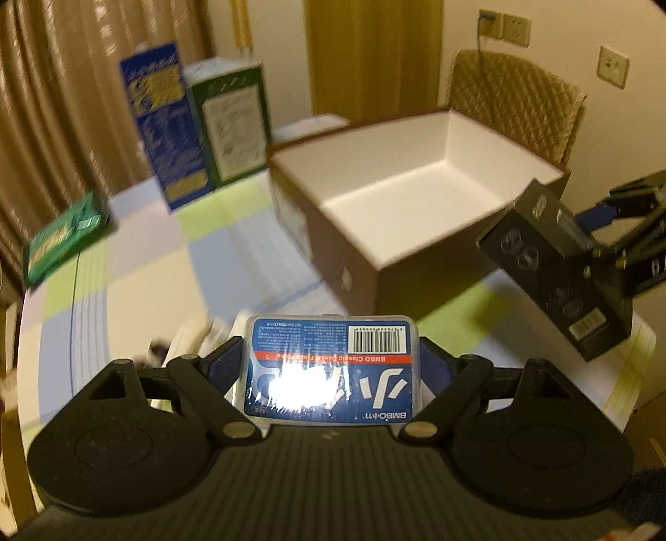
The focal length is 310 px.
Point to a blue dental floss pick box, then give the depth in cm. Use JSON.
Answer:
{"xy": [331, 371], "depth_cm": 12.1}

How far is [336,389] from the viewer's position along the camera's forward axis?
0.386 feet

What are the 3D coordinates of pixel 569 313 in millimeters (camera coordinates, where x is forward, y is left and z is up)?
(179, -175, -32)

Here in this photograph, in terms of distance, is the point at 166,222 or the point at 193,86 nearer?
the point at 193,86

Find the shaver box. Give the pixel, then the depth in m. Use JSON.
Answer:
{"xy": [558, 271], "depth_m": 0.180}

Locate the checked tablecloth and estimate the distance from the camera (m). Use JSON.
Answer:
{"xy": [137, 283], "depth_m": 0.380}

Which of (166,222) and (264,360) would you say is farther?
(166,222)

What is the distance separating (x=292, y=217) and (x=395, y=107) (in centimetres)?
71.3

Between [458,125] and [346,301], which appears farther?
[458,125]

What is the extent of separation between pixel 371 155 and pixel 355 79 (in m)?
0.420

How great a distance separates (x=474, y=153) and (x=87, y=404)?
553mm

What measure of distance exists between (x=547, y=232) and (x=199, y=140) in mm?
489

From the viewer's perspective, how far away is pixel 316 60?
62.6cm

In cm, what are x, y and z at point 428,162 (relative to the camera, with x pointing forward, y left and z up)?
(52.9, -17.7, 19.6)

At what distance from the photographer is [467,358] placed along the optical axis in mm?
99

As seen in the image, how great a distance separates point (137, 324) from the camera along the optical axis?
33.4cm

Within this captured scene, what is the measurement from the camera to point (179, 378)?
3.11 inches

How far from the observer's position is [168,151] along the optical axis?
422mm

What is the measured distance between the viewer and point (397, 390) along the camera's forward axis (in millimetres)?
116

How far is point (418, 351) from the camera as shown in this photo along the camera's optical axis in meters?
0.124

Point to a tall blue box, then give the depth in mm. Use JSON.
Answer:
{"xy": [160, 125], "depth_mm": 387}

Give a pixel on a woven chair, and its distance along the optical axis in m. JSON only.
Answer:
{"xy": [516, 100], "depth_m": 0.634}

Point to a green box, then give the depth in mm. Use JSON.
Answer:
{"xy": [233, 125], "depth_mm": 462}
